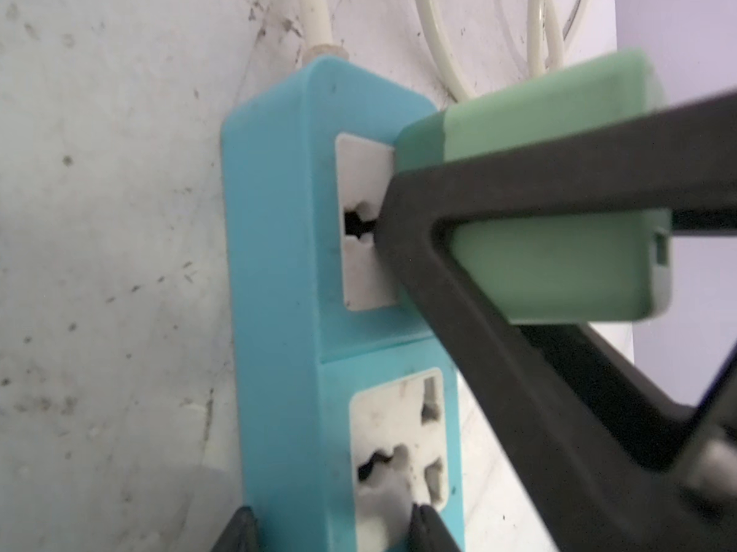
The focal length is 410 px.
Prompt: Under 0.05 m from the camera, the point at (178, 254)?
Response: no

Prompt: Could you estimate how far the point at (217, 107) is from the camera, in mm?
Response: 98 mm

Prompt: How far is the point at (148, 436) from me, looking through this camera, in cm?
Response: 8.2 cm

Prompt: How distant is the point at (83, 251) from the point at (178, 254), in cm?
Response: 1.8 cm

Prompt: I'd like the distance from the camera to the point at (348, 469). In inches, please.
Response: 3.2 in

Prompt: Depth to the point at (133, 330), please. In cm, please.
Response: 8.1 cm

